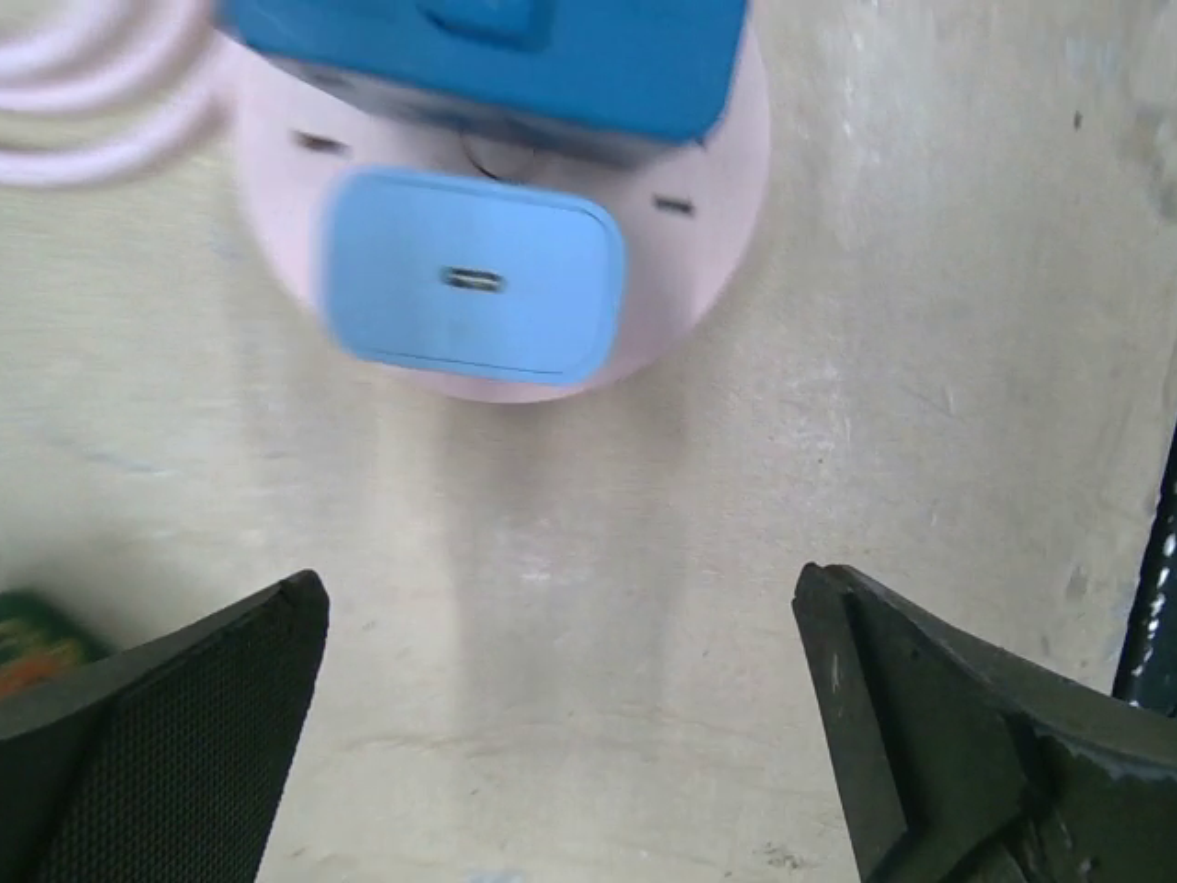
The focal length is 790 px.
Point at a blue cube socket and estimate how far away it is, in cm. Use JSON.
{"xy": [473, 265], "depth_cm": 10.9}
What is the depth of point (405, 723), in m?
0.210
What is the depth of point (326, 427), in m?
0.186
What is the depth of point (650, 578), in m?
0.205
